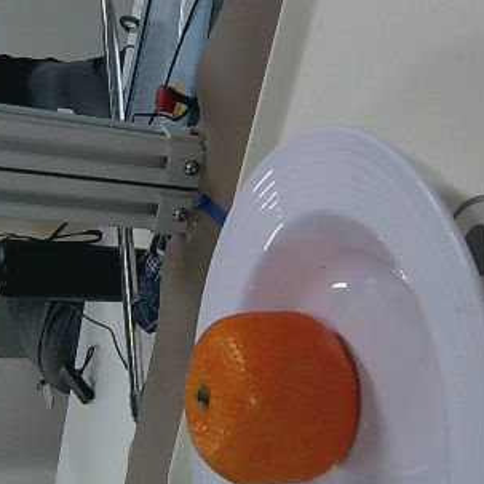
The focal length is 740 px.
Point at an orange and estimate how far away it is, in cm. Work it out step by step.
Location: (272, 384)
Edge pixels: (184, 398), (358, 398)
Apparent size = 358 - 184 = 174 px
Real size ≈ 6.9 cm
Distance from the camera = focal length × real size / apparent size = 740 × 6.9 / 174 = 29.3 cm
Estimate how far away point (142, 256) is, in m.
0.814
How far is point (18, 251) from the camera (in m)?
0.826
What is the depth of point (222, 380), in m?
0.277
